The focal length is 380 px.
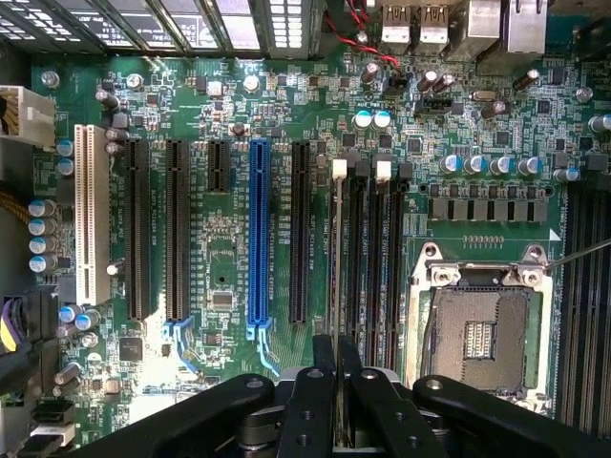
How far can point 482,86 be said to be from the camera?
190 millimetres

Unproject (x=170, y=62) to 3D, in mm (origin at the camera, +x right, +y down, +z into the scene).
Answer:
(-67, -86, 186)

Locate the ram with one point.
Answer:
(336, 277)

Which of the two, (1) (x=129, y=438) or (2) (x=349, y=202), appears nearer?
(1) (x=129, y=438)

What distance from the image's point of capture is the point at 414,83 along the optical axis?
188 mm

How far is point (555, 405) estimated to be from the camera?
20.0 cm

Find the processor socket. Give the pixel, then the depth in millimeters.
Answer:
(477, 334), 195 millimeters

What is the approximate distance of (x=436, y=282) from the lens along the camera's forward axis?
0.191m

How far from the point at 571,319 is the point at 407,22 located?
0.170m

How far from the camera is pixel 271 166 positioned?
0.625ft

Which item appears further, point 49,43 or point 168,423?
point 49,43

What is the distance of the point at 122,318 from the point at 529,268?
21.2cm

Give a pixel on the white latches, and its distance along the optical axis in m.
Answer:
(340, 170), 0.171 m

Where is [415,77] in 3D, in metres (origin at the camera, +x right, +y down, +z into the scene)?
(0.056, -0.078, 0.188)

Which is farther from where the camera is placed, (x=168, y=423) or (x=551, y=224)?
(x=551, y=224)

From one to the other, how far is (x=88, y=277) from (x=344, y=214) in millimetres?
127

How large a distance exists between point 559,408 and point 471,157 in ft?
0.470

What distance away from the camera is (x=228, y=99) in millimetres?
188

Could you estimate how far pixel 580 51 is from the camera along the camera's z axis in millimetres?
187

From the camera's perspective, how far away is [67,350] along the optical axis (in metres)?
0.193
